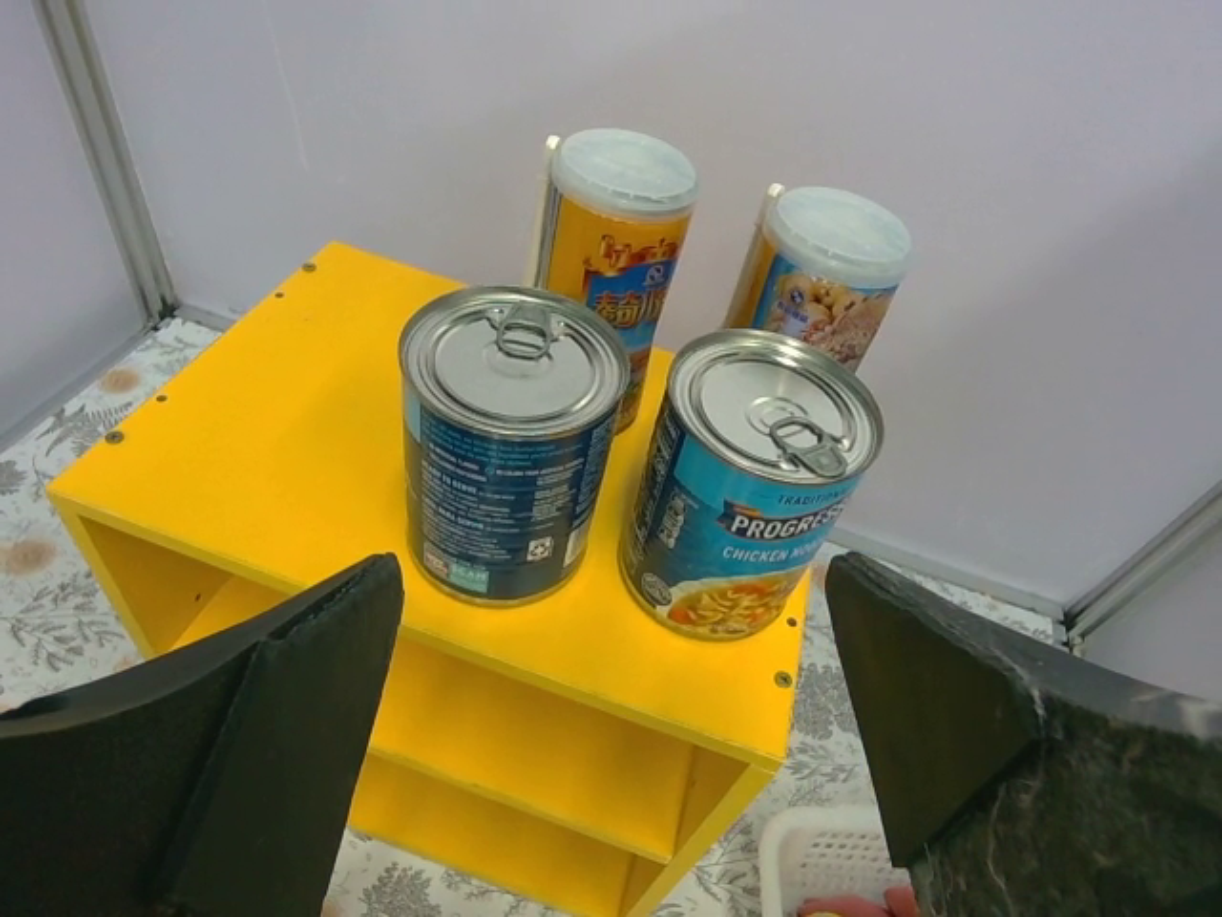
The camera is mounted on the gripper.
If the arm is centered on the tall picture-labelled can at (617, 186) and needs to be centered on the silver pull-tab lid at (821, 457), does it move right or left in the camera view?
right
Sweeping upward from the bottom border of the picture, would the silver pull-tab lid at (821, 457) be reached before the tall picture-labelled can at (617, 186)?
yes
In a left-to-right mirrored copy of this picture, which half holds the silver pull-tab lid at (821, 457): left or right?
left
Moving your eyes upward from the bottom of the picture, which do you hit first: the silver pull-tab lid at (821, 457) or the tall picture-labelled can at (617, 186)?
the silver pull-tab lid
